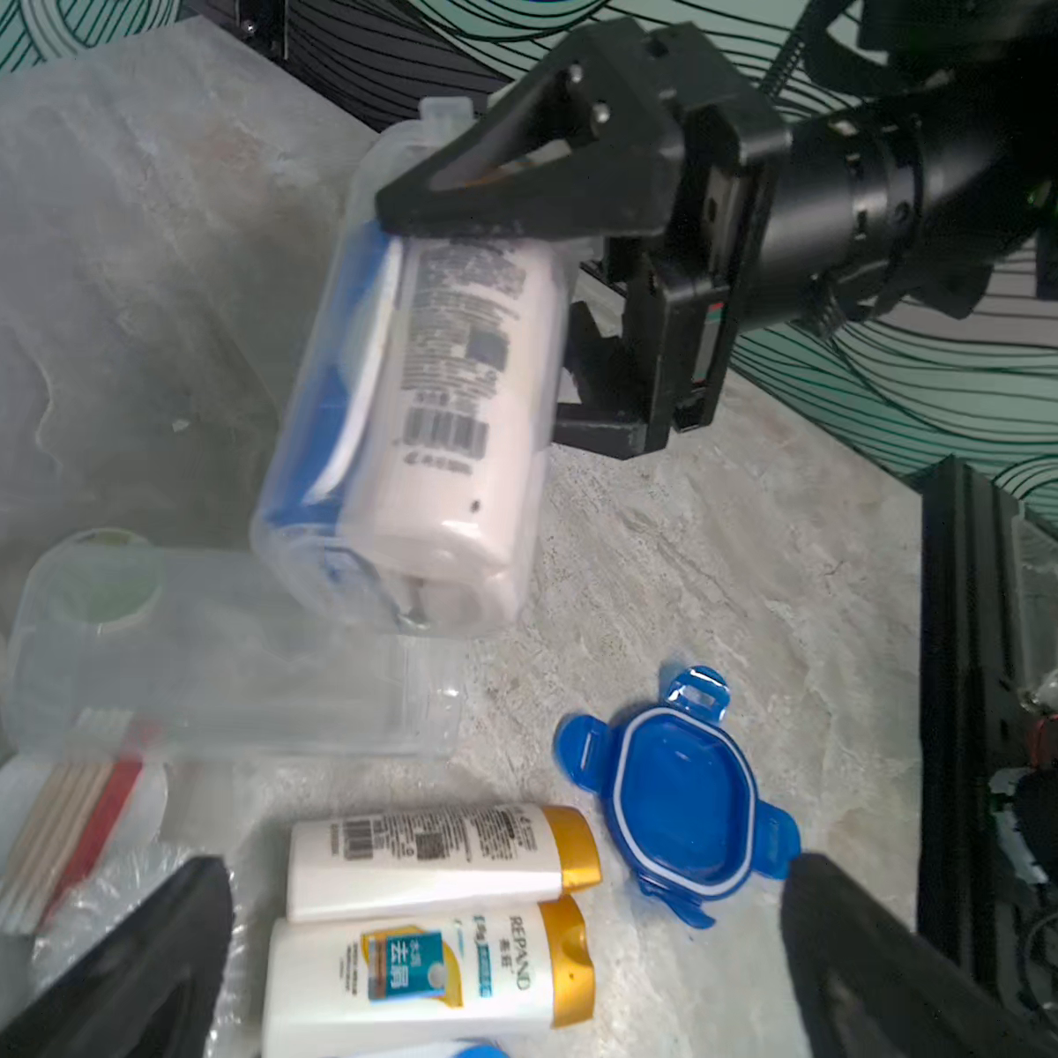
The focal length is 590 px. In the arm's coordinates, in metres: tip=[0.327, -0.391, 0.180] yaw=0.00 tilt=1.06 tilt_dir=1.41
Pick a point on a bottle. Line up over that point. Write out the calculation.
Bottle: at (453, 857)
Spot straight below the gripper: (385, 915)
Offset right in the picture ≈ 0.023 m
Offset up in the picture ≈ 0.018 m
Picture right, in the arm's axes = (cos(yaw), sin(yaw)) = (cos(0.00), sin(0.00)) = (1.000, 0.000)
Picture up, in the arm's axes = (-sin(yaw), cos(yaw)) = (0.000, 1.000)
Move = offset right × picture right + offset up × picture up = 0.023 × (1.000, 0.000) + 0.018 × (0.000, 1.000) = (0.023, 0.018) m
Target = tip + move = (0.327, -0.391) + (0.023, 0.018) = (0.350, -0.373) m
Distance to move = √(0.023² + 0.018²) = 0.029 m
Lined up before the move (within 0.02 m)? 0.029 ≥ 0.02, so no
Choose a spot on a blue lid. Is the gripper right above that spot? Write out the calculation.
Blue lid: at (694, 828)
Spot straight below the gripper: (385, 915)
Offset right in the picture ≈ 0.148 m
Offset up in the picture ≈ 0.036 m
Picture right, in the arm's axes = (cos(yaw), sin(yaw)) = (cos(0.00), sin(0.00)) = (1.000, 0.000)
Picture up, in the arm's axes = (-sin(yaw), cos(yaw)) = (0.000, 1.000)
Move = offset right × picture right + offset up × picture up = 0.148 × (1.000, 0.000) + 0.036 × (0.000, 1.000) = (0.148, 0.036) m
Target = tip + move = (0.327, -0.391) + (0.148, 0.036) = (0.475, -0.355) m
Distance to move = √(0.148² + 0.036²) = 0.152 m
Lined up (within 0.02 m)? 0.152 ≥ 0.02, so no
